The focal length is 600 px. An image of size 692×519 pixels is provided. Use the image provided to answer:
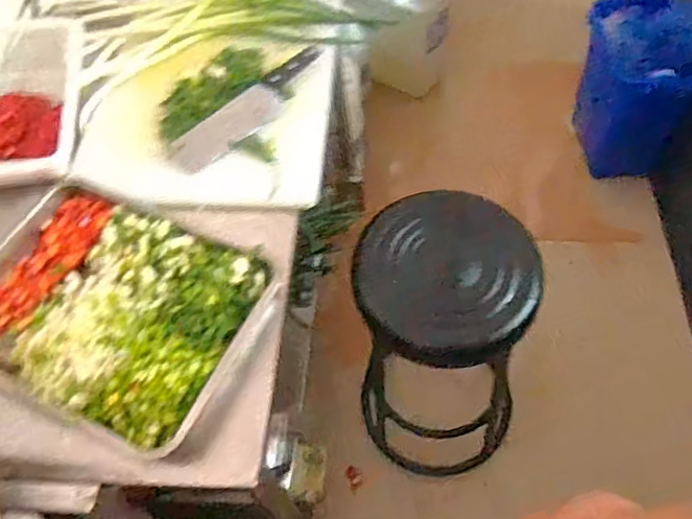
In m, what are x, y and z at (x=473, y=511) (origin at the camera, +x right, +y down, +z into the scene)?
(0.295, 0.575, 1.408)

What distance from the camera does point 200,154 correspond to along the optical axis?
0.941 metres

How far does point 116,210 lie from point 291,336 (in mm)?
549

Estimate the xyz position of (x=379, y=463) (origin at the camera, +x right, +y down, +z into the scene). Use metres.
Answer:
(0.082, 0.477, 1.450)

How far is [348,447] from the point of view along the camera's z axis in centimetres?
145.6

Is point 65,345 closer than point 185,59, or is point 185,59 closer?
point 65,345

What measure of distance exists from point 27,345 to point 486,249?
26.51 inches

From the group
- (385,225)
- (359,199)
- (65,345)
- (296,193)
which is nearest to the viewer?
(65,345)

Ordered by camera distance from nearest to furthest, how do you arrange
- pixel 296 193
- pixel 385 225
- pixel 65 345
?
pixel 65 345 < pixel 296 193 < pixel 385 225

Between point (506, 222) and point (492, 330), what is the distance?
188 mm

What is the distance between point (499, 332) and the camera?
0.923 meters

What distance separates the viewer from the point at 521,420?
4.654ft

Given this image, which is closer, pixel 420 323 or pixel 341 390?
pixel 420 323

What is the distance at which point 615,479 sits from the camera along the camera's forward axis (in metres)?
1.404

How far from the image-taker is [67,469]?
0.702 m

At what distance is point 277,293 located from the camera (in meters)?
0.816

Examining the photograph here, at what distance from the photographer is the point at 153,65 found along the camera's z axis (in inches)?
41.11

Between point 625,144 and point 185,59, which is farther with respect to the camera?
point 625,144

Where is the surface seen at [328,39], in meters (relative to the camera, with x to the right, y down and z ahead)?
(-0.031, -0.403, 1.076)

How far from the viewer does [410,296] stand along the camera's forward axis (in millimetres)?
977

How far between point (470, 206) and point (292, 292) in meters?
0.352

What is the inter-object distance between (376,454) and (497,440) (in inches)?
11.28

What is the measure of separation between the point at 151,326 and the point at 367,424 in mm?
809
